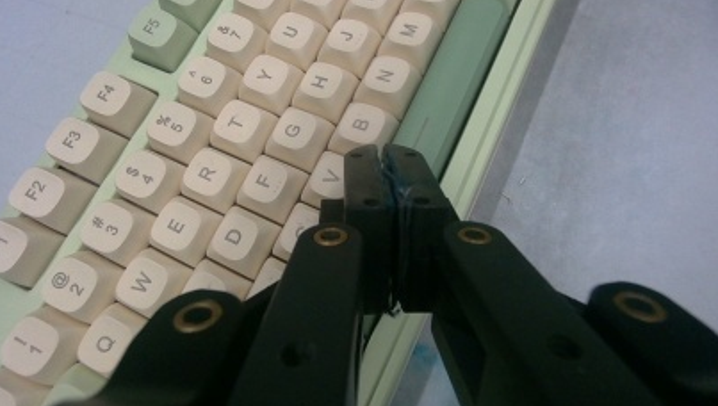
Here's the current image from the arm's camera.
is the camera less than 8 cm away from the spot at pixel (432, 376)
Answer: Nope.
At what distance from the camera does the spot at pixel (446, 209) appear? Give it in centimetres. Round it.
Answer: Close to 8 cm.
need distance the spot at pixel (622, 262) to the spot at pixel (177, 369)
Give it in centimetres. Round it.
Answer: Estimated: 13 cm.
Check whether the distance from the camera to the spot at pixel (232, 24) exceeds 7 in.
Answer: Nope.
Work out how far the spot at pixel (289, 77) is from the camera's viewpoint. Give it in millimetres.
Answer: Close to 129 mm.
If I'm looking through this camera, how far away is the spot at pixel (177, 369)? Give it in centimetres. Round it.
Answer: Its depth is about 5 cm.
